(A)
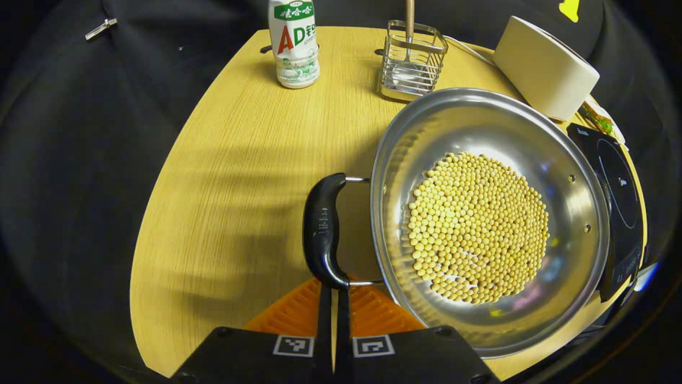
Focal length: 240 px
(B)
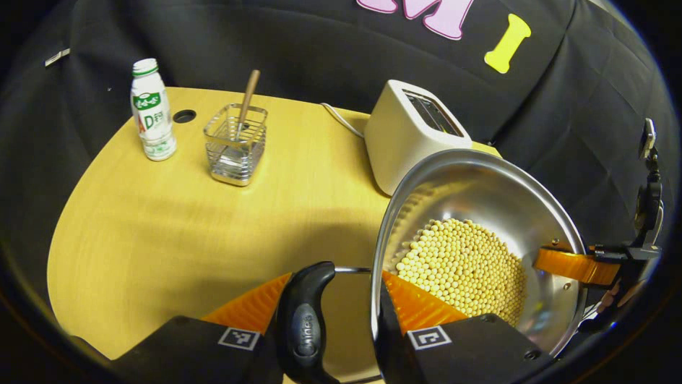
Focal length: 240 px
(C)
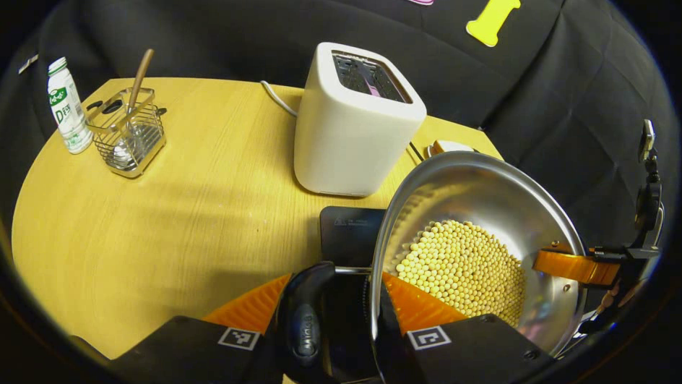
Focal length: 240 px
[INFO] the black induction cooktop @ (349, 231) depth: 21.8 centimeters.
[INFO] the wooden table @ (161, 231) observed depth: 20.6 centimeters.
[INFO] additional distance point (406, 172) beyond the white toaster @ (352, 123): 17.6 centimeters.
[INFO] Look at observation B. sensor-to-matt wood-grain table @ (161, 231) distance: 24.4 centimeters.
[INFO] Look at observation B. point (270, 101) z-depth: 53.2 centimeters.
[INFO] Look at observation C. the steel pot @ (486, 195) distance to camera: 21.4 centimeters.
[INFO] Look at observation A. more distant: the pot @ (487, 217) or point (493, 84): Point (493, 84).
